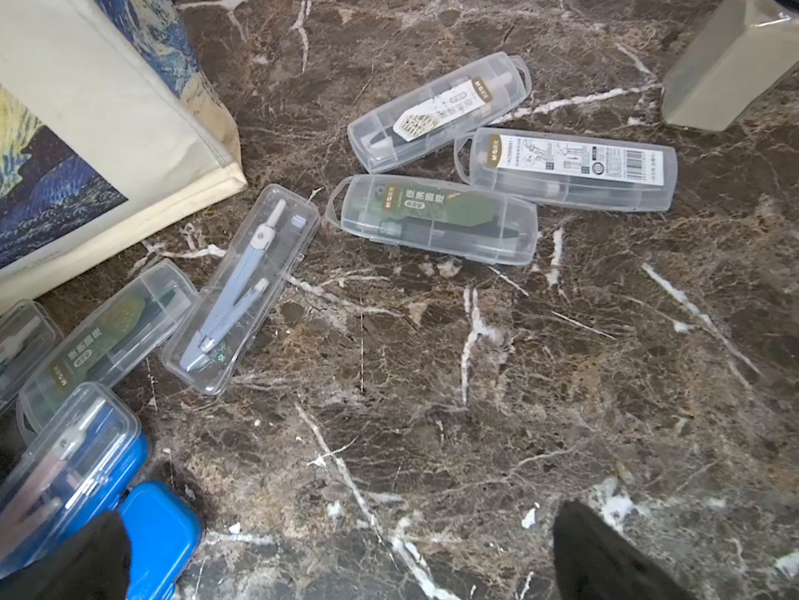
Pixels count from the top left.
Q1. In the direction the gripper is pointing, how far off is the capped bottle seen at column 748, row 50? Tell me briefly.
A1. Roughly 209 mm ahead of the tips.

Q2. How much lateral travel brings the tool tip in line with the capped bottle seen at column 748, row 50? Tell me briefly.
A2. Looks like 226 mm right.

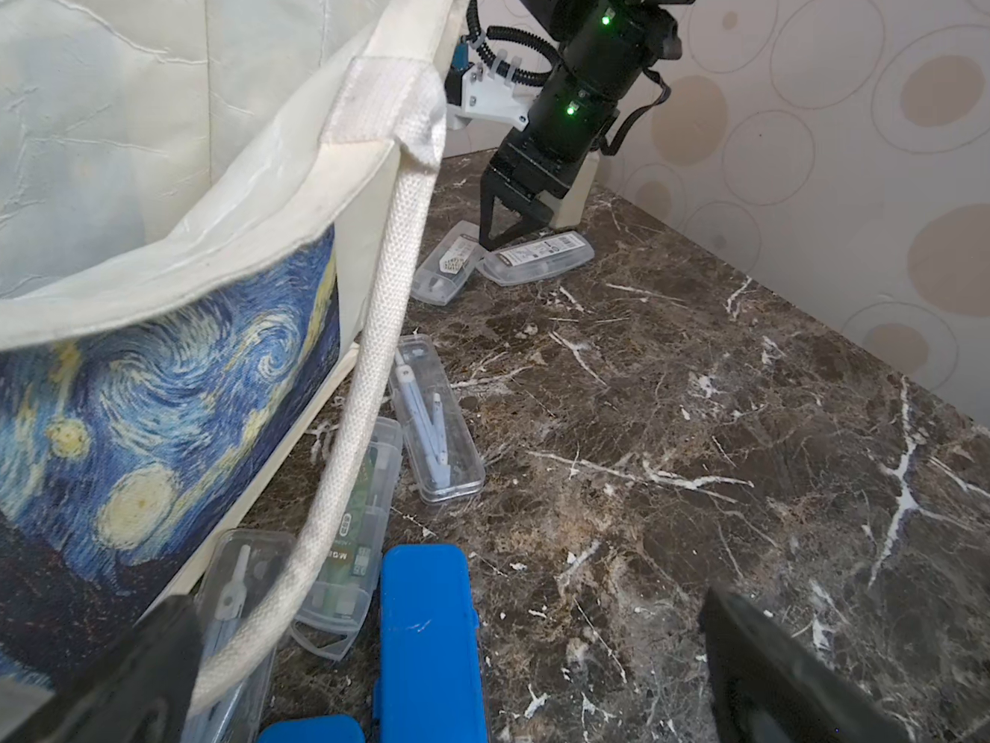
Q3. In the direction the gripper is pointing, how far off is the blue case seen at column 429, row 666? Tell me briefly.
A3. Roughly 91 mm ahead of the tips.

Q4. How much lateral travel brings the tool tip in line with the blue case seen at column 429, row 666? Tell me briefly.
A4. Looks like 10 mm left.

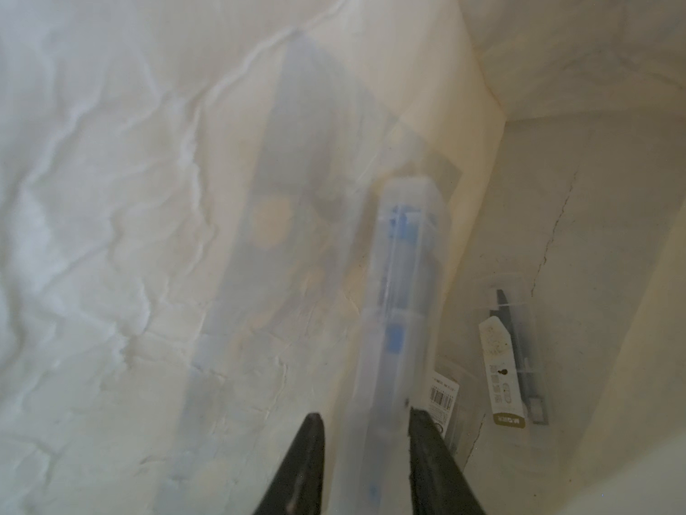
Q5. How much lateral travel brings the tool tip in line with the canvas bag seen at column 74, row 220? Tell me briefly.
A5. Looks like 60 mm left.

